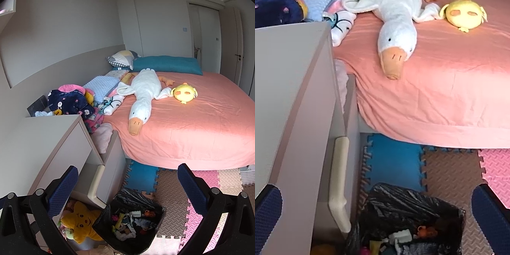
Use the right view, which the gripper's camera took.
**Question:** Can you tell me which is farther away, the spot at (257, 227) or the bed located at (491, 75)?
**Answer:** The bed located at (491, 75).

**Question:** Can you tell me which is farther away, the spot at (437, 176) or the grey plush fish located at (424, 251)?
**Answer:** The spot at (437, 176).

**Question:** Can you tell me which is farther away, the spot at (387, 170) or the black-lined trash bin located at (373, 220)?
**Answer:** The spot at (387, 170).

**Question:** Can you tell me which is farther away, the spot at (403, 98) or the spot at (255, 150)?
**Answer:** The spot at (403, 98).

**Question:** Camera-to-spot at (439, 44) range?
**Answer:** 86.3cm.

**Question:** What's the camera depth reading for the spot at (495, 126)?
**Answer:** 95.0cm.

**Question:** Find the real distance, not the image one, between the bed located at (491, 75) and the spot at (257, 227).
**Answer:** 88.6cm.

